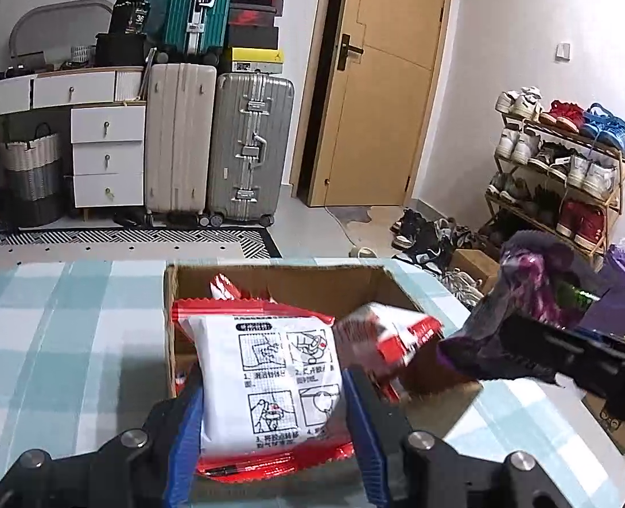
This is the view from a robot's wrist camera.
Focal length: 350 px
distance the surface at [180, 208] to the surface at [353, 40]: 1.69 metres
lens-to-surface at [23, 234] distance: 1.36 metres
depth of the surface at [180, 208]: 1.75 metres
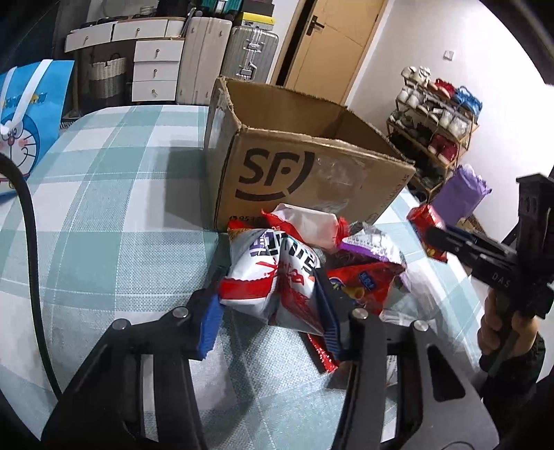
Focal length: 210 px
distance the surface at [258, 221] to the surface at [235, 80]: 0.18 metres
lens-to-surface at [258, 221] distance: 0.20 metres
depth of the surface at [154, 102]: 1.37 metres
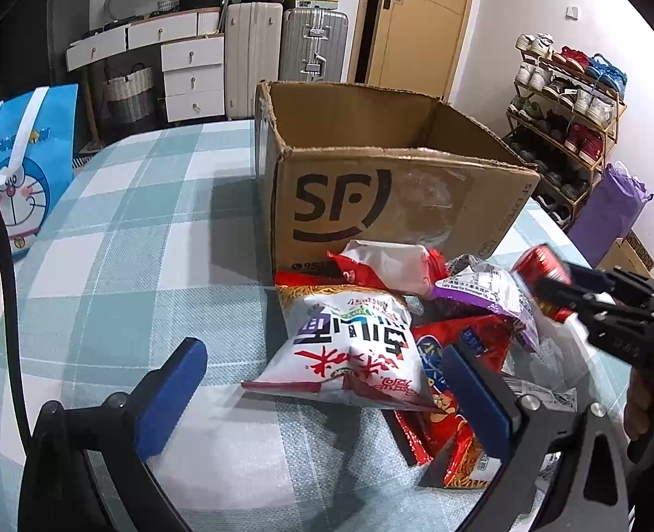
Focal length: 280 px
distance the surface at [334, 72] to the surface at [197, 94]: 0.87 metres
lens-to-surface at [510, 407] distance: 0.06 metres
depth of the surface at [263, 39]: 1.21 metres
